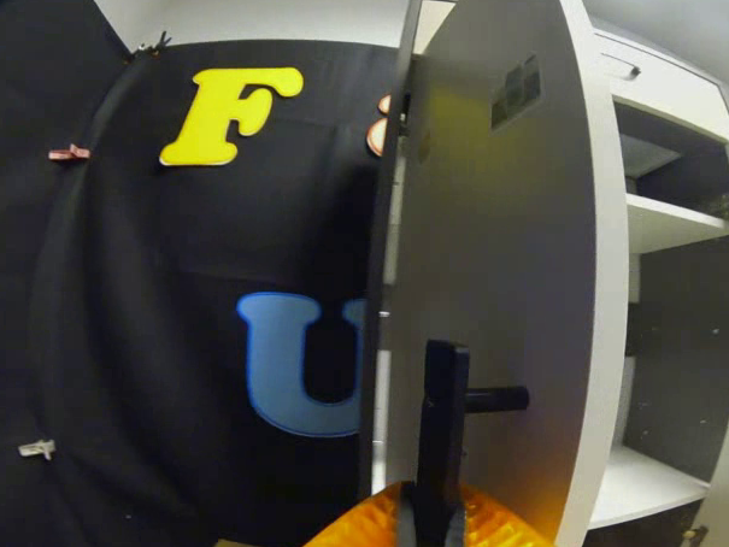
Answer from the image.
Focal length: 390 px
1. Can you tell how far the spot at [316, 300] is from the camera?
63.0 centimetres
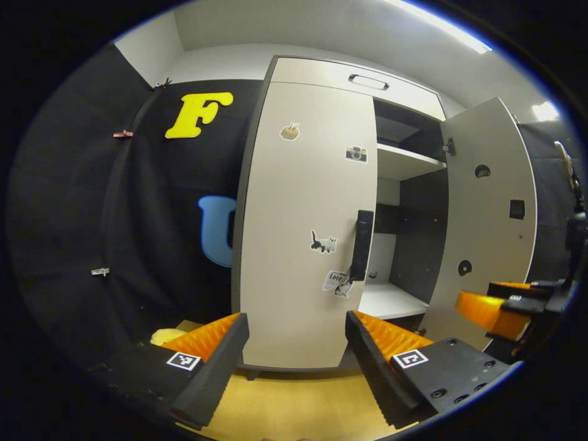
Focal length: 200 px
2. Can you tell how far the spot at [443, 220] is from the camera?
41.4 centimetres
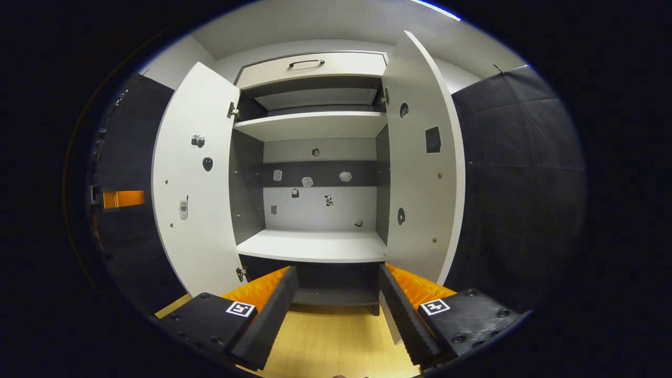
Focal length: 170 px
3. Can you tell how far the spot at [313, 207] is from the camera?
25.4 centimetres
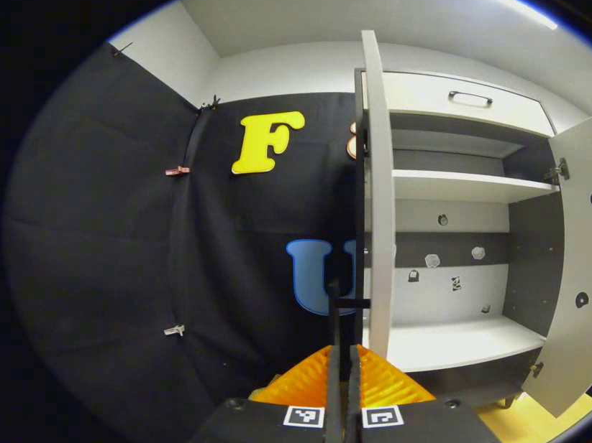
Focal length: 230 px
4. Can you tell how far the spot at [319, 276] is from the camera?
68.6 centimetres
